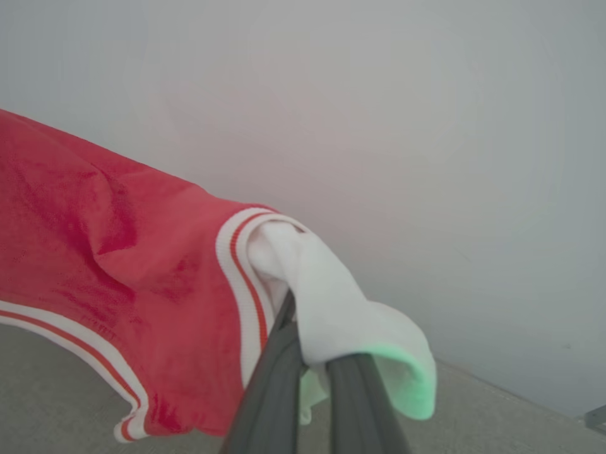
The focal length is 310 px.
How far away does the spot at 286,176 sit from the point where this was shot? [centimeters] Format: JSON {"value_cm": 33.1}
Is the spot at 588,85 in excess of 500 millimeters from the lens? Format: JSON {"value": false}
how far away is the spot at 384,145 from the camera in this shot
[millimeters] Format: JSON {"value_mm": 278}
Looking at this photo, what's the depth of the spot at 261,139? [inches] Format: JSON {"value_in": 12.3}
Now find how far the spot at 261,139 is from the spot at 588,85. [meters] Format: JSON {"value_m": 0.260}
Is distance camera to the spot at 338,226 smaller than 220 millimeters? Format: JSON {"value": false}
